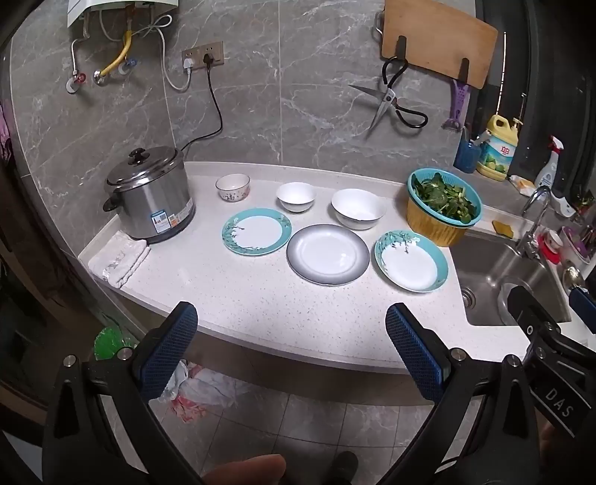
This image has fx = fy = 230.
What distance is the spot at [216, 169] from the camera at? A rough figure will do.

0.89 meters

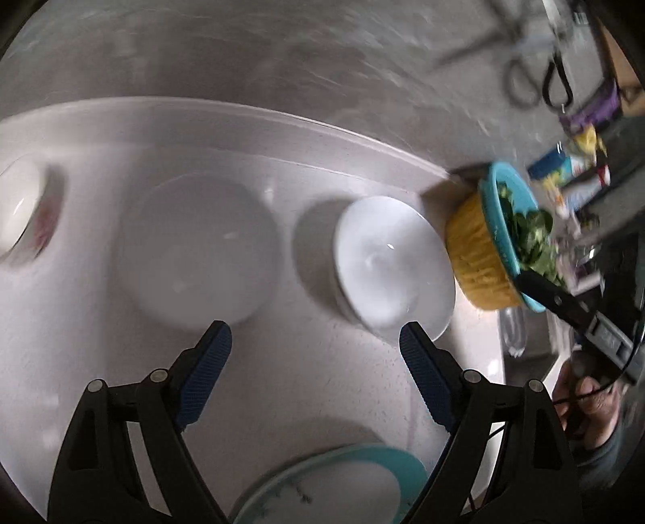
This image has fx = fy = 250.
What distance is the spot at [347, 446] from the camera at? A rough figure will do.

0.18 meters

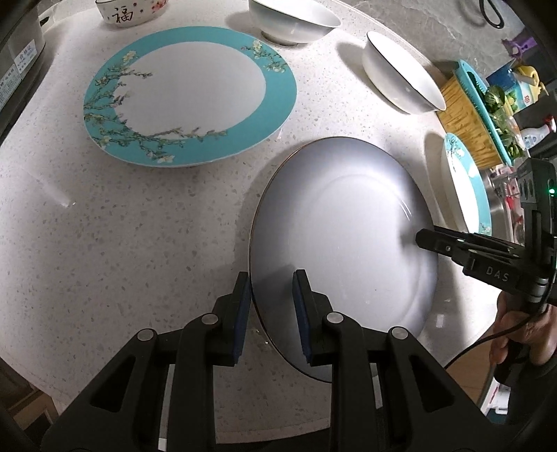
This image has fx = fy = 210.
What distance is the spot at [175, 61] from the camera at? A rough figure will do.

0.15 meters

